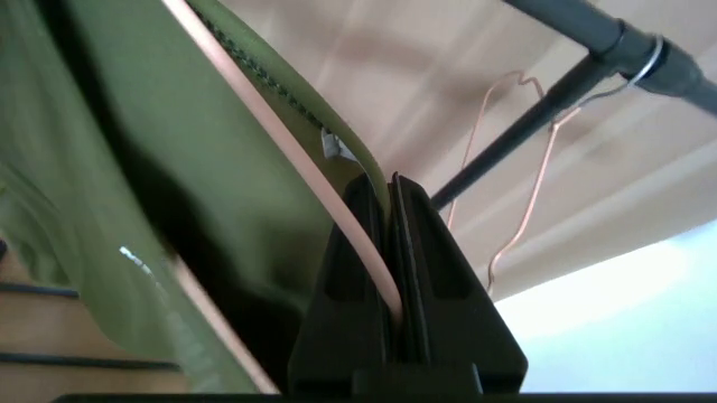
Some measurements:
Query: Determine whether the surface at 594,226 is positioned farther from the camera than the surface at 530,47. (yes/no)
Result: yes
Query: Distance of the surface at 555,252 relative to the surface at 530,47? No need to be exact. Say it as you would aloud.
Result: sixty-four centimetres
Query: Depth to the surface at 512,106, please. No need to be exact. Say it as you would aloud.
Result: seventy centimetres
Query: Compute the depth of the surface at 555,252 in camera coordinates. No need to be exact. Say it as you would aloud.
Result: one hundred one centimetres
